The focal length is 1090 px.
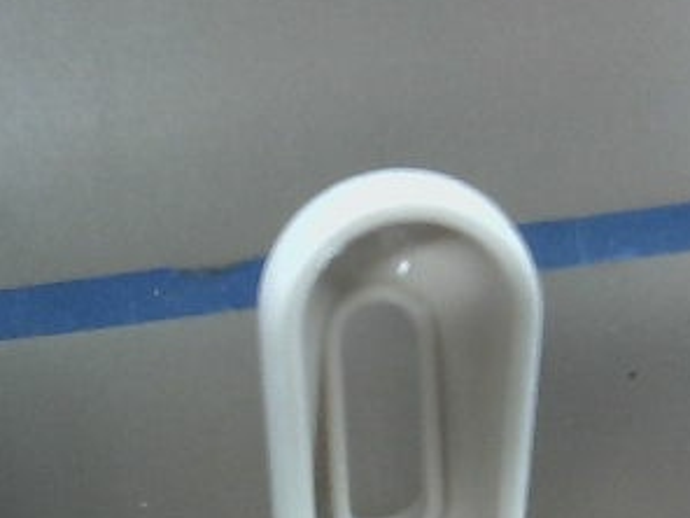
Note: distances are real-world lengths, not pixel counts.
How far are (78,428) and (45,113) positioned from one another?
0.202ft

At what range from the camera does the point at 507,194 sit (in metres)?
0.220

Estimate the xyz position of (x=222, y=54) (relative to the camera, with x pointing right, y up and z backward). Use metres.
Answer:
(-0.024, 0.039, -0.215)

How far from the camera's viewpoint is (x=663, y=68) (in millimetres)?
223

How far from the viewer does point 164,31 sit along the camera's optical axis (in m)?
0.214

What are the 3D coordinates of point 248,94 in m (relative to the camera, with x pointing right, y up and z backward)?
(-0.019, 0.032, -0.216)

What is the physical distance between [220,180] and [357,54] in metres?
0.036

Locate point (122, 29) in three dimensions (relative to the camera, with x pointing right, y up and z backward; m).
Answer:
(-0.043, 0.044, -0.213)

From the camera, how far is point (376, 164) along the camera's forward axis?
218mm

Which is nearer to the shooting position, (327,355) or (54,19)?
(327,355)

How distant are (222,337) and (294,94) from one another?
1.95 inches

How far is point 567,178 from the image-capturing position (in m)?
0.221

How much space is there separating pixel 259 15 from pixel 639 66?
76 mm

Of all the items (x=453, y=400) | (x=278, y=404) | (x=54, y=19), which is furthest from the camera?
(x=54, y=19)

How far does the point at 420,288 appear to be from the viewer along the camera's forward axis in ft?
0.504

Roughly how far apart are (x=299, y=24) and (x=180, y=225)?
0.045m

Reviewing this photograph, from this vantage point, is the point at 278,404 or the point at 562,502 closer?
the point at 278,404

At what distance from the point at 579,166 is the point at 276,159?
0.198ft

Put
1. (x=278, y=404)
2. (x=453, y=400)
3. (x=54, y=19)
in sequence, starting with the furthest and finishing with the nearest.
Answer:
(x=54, y=19) > (x=453, y=400) > (x=278, y=404)

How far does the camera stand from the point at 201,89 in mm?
215

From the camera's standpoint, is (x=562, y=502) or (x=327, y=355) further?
(x=562, y=502)

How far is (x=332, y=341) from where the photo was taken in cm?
14.9

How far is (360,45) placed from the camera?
0.218 metres
